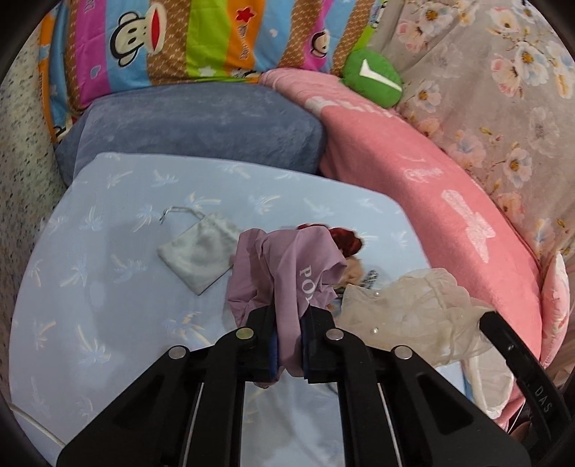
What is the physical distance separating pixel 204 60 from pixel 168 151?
18.06 inches

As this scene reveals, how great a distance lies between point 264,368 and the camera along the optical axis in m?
0.064

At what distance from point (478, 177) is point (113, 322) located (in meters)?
1.309

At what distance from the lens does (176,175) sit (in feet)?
1.018

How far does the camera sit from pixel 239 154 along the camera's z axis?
0.529 metres

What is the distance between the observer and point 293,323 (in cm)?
8.5

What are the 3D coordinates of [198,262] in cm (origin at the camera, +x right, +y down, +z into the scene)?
(-10.7, 3.2, 23.5)

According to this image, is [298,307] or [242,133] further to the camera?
[242,133]

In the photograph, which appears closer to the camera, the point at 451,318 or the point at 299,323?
the point at 299,323

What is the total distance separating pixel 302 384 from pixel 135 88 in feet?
2.889

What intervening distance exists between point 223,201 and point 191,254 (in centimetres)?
10.0

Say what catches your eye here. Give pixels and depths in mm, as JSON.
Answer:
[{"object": "light blue sheet", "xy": [108, 305], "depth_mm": 166}, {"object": "crumpled purple cloth", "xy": [284, 273], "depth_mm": 93}, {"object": "grey-blue pillow", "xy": [193, 126], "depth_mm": 426}, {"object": "small grey drawstring pouch", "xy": [199, 252], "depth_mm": 242}]

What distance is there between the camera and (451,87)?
26.36 inches

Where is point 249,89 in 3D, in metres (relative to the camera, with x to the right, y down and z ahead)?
(-0.161, -0.546, 0.690)

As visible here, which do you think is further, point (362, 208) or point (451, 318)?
point (362, 208)

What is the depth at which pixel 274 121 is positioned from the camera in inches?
22.15

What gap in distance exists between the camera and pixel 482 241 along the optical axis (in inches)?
17.02

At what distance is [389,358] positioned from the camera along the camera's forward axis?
0.214 ft
